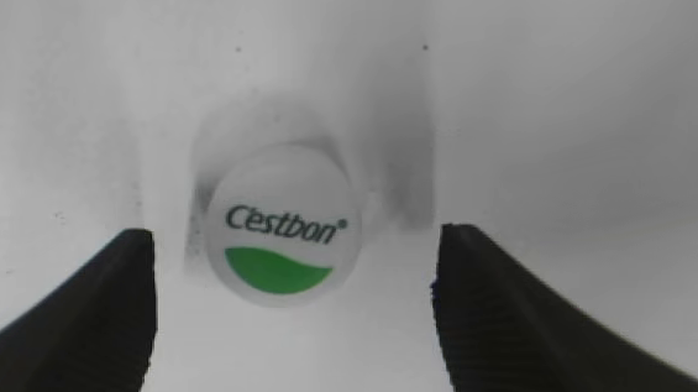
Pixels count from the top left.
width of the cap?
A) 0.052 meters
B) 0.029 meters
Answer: B
